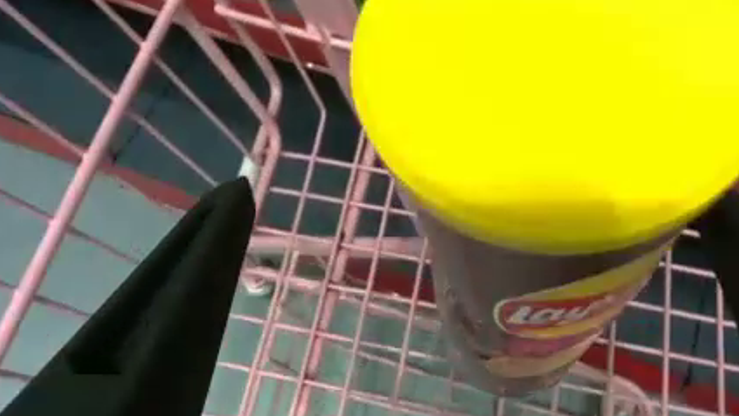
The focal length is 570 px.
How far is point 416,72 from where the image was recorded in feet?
0.29

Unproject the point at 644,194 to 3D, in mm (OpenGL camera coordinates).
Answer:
(39, 2, -76)

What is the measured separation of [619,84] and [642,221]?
0.02 metres

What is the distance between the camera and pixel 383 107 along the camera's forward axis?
8.8cm

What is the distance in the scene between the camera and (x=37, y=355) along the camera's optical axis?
2.866 ft

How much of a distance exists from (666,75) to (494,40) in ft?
0.09

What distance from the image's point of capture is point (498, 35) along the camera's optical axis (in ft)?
0.29

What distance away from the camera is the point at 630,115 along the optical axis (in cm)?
8.0

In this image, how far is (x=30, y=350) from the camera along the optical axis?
869mm

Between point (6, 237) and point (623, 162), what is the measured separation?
1.09 metres

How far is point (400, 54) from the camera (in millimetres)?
90

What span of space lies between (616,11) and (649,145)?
2.3 centimetres

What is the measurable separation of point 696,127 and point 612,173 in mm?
14

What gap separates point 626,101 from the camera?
8.0 cm

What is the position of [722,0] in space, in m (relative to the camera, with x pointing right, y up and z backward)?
(0.055, 0.032, -0.082)

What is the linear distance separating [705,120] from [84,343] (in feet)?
0.32

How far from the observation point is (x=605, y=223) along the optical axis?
0.253 feet

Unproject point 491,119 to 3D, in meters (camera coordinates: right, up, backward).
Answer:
(0.019, 0.013, -0.084)
